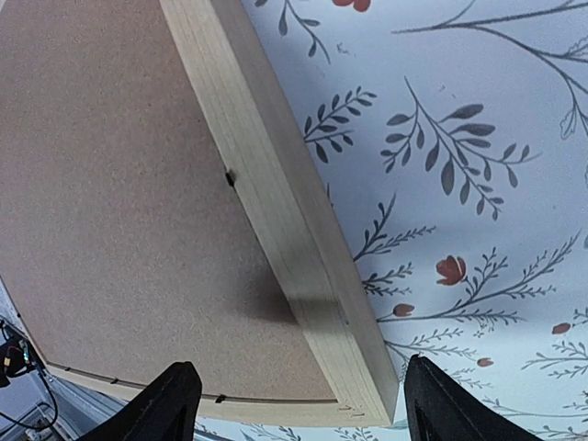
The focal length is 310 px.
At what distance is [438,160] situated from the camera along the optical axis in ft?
0.309

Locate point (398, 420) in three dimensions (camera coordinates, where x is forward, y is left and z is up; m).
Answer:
(0.135, -0.054, -0.105)

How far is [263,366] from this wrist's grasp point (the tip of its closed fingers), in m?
0.038

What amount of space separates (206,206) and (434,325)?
0.329 ft

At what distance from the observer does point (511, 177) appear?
86mm

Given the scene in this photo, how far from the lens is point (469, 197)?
0.308 ft

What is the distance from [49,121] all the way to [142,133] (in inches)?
3.40

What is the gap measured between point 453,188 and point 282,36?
79mm

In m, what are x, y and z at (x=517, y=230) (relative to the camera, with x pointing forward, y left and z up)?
(0.090, -0.077, -0.004)

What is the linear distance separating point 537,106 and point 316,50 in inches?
3.02

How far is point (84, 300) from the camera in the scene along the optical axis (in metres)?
0.175

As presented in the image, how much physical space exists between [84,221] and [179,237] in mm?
73

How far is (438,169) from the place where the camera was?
0.312 feet

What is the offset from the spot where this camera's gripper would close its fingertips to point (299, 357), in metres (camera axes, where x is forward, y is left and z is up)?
(0.023, 0.000, -0.003)

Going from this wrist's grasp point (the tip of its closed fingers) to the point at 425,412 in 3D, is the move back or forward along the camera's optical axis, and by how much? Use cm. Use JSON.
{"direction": "back", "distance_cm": 1.8}

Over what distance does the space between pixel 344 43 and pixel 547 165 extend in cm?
7.9

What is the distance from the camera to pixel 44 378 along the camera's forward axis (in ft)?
1.423

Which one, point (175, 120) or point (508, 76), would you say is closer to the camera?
point (508, 76)

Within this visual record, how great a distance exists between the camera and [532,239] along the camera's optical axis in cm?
8.8

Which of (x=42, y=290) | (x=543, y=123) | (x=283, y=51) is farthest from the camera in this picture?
(x=42, y=290)

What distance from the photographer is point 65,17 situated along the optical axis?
0.113 meters

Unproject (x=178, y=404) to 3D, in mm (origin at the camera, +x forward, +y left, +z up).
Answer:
(77, 35, -55)

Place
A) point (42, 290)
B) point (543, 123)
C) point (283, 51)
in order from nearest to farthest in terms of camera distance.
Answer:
1. point (543, 123)
2. point (283, 51)
3. point (42, 290)

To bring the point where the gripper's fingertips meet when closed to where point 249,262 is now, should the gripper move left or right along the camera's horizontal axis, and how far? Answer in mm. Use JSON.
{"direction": "left", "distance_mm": 18}

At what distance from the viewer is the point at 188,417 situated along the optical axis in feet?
0.273

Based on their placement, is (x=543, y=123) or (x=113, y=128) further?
(x=113, y=128)

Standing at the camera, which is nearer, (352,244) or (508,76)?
(508,76)
